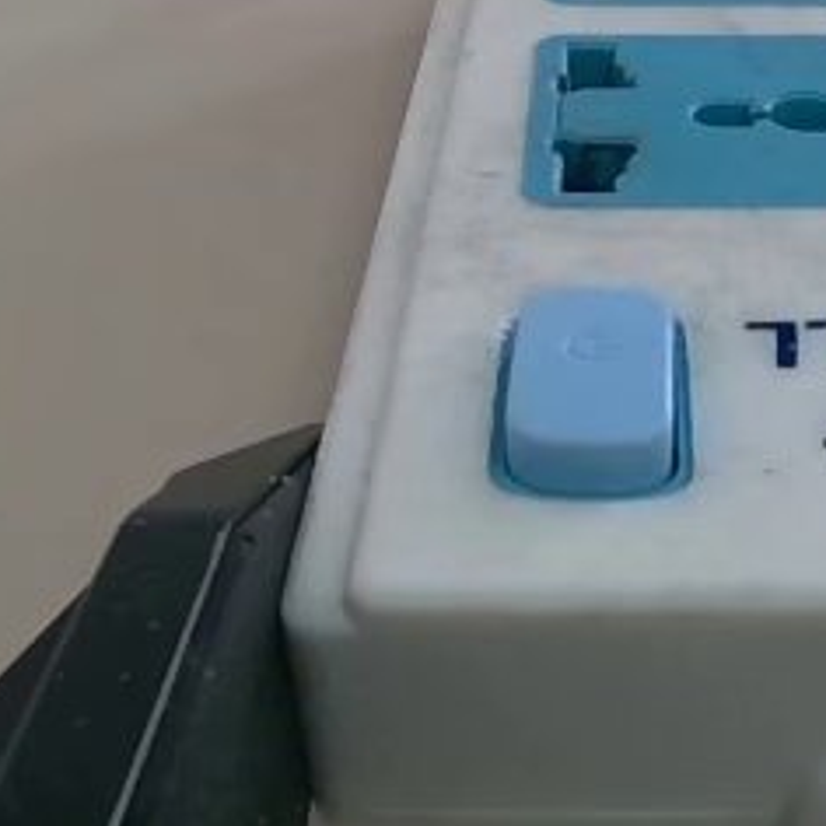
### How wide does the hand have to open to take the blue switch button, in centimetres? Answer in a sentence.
From the image, the width of the blue switch button is estimated at 1.2cm.

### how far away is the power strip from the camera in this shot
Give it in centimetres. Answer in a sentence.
The power strip has a depth from the camera of 8.4cm.

